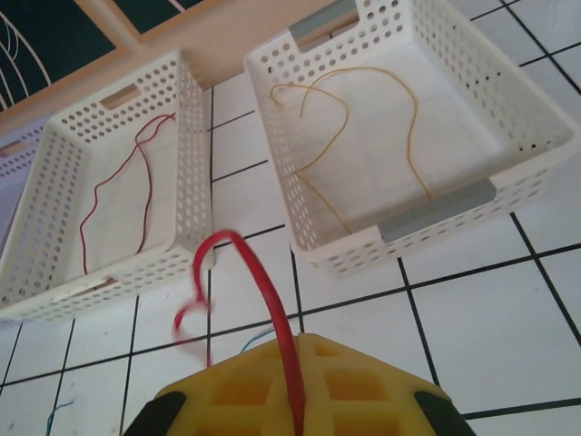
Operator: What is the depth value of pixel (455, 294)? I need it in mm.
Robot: 289 mm
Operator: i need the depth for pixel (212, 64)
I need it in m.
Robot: 0.553 m
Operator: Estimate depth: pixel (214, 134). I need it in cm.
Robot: 51.1 cm
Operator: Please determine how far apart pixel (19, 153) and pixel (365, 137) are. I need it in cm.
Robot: 61.0 cm
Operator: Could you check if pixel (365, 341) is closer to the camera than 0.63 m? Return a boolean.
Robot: True
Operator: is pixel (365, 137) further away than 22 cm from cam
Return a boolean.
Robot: True
